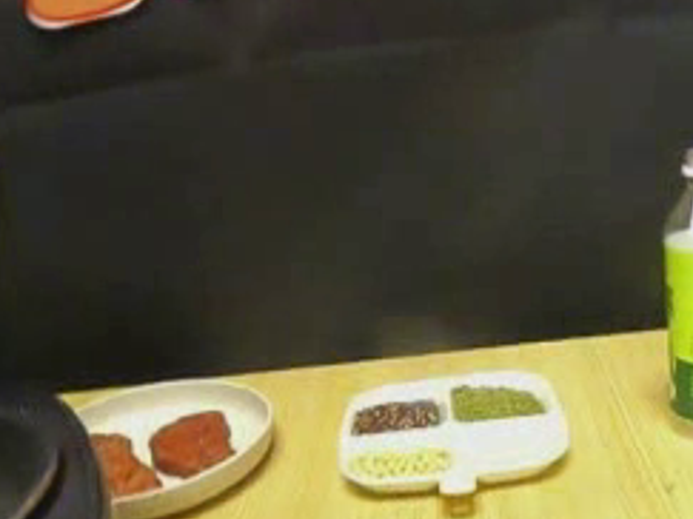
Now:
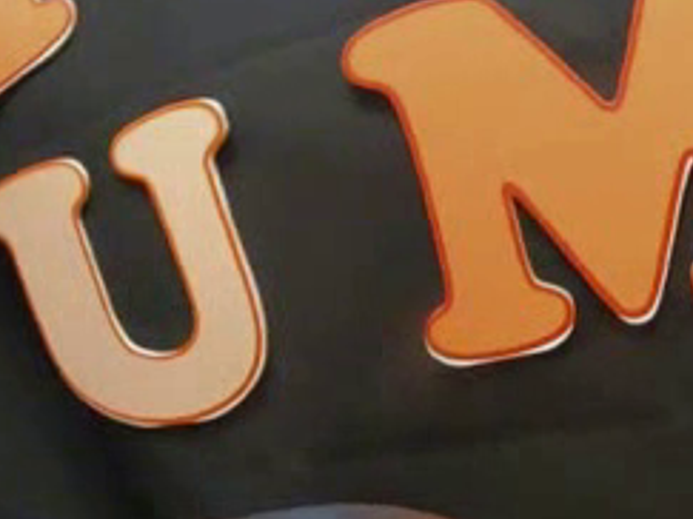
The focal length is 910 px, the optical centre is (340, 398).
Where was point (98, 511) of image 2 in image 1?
out of view
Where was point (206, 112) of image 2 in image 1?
out of view
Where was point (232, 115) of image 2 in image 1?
out of view
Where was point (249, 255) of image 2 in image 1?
out of view
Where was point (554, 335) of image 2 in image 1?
out of view
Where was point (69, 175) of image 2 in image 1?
out of view
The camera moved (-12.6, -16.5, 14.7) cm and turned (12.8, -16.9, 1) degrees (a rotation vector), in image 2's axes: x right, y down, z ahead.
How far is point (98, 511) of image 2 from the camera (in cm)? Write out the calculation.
Same point in image 1: out of view, so can't triangulate
Depth by eye ≈ 99.1 cm
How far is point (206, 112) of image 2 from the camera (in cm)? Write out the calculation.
Same point in image 1: out of view, so can't triangulate
Depth by eye ≈ 72.8 cm
